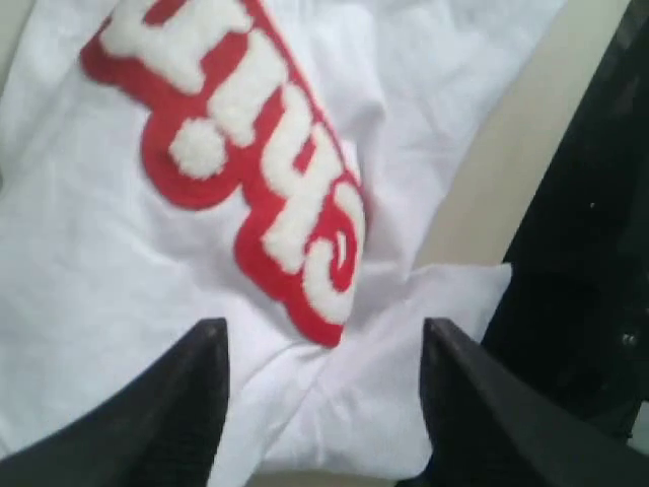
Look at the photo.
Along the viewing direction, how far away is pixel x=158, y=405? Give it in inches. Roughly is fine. 3 in
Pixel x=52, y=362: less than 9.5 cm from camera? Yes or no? no
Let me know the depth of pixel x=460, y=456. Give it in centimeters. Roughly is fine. 9 cm
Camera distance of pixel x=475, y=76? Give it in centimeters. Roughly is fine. 33 cm
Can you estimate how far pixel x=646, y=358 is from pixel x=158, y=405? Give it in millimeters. 420 mm
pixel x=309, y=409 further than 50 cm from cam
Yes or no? no
